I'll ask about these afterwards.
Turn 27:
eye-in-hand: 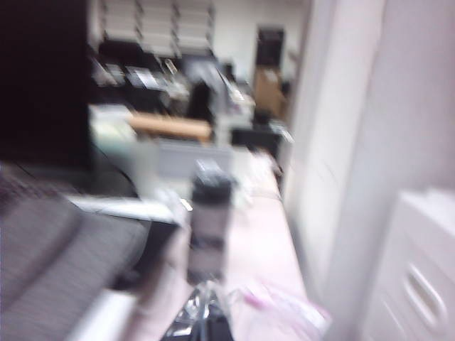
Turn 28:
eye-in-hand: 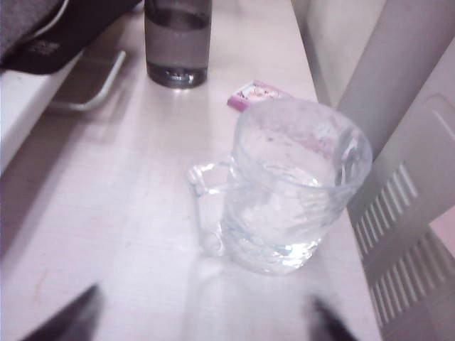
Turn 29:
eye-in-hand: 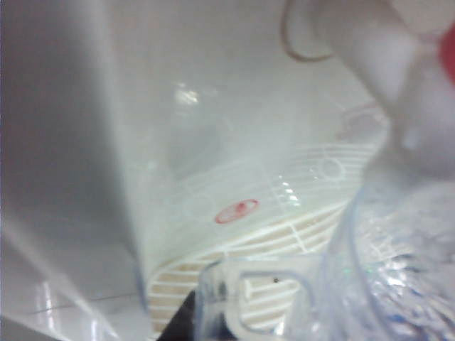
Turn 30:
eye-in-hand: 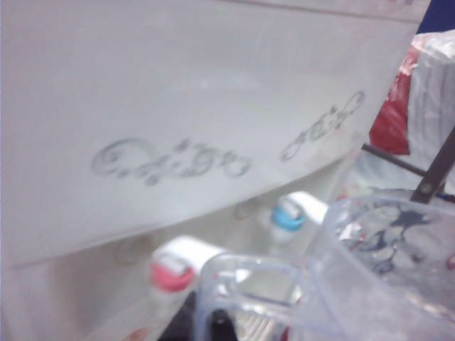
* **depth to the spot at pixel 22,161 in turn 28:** 10.4 inches
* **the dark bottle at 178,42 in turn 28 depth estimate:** 13.1 inches
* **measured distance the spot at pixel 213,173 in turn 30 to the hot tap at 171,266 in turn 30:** 2.3 inches
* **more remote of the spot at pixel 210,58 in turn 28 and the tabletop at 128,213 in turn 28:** The spot at pixel 210,58 in turn 28
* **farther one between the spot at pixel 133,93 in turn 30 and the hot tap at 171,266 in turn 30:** The hot tap at 171,266 in turn 30
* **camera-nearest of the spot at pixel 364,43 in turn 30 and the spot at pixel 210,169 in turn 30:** The spot at pixel 210,169 in turn 30
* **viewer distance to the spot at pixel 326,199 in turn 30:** 11.7 inches
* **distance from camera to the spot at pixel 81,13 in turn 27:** 20.2 inches
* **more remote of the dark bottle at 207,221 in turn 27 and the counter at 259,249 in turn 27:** The counter
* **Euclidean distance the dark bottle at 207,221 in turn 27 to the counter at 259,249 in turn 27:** 8.1 inches
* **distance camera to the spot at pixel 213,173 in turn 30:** 6.7 inches
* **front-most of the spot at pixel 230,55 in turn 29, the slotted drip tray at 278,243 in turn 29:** The spot at pixel 230,55 in turn 29
